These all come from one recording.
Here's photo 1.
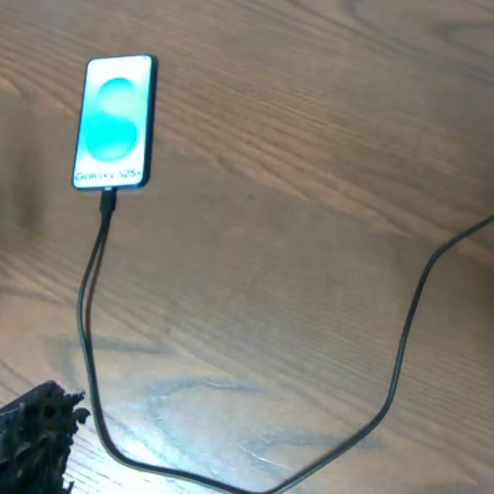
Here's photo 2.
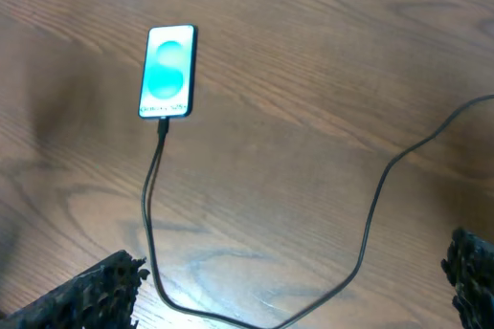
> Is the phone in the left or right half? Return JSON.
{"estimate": "left"}
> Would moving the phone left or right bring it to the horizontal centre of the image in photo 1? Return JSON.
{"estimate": "right"}
